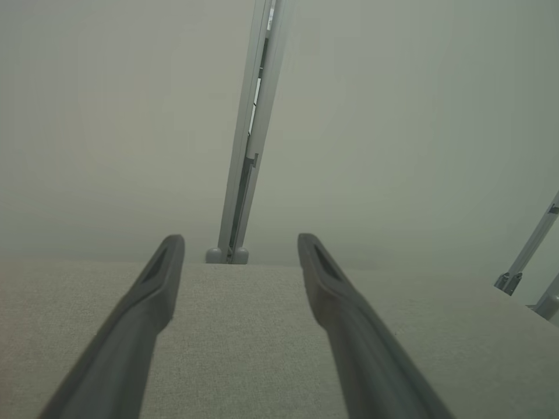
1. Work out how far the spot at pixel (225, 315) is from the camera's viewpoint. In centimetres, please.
34.5 centimetres
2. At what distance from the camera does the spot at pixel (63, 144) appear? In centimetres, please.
54.4 centimetres
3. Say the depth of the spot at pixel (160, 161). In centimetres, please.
61.7 centimetres
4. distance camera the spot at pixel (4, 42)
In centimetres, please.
45.2 centimetres
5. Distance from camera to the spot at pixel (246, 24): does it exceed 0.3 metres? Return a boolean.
true
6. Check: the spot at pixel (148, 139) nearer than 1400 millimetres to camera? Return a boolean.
true
